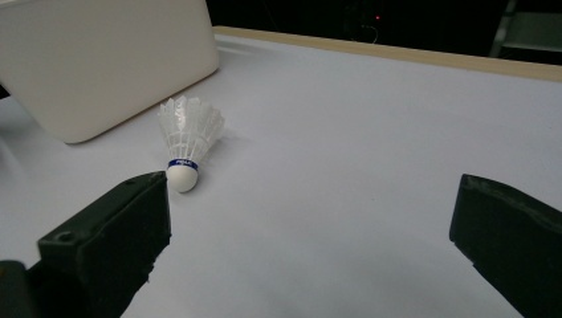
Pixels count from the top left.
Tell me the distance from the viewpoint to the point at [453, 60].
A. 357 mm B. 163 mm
A.
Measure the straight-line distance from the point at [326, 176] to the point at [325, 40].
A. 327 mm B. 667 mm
A.
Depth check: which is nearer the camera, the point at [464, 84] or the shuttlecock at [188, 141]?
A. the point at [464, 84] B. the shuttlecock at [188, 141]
B.
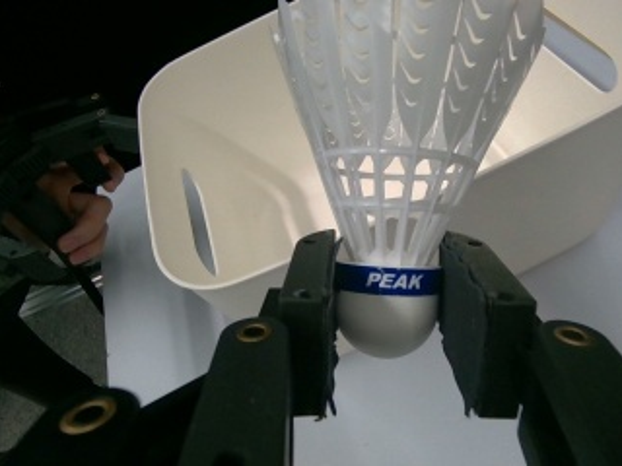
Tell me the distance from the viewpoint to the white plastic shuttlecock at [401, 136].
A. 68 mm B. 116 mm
A.
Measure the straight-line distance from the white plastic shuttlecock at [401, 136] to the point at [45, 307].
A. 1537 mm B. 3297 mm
A.
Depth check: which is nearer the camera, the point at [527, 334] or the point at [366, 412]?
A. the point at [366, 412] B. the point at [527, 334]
B.
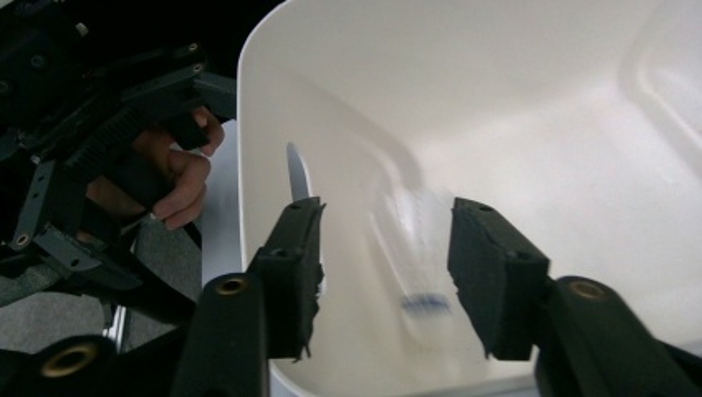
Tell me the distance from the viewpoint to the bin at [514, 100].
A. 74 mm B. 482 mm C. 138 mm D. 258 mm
D.
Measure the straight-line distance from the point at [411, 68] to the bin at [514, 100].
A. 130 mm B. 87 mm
B.
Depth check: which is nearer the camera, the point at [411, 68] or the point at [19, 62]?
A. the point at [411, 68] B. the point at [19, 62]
B.
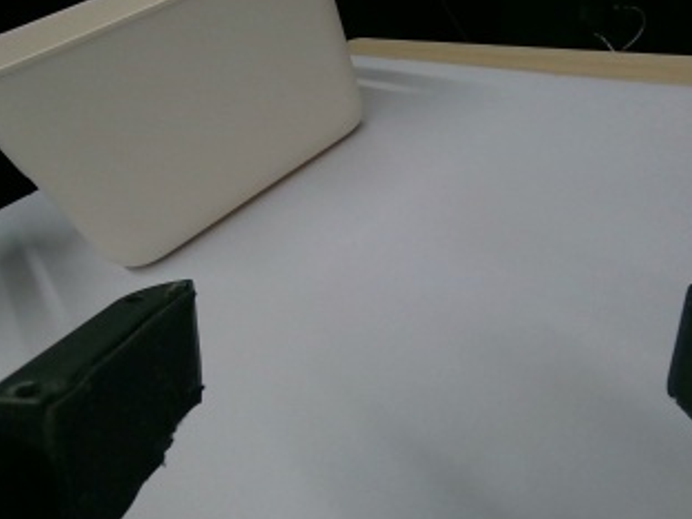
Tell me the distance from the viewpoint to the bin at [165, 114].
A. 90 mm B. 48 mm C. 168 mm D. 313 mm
D.
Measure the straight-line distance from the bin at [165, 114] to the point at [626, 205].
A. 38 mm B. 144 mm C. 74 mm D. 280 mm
D.
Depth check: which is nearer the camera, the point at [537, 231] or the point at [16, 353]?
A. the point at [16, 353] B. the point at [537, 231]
B.
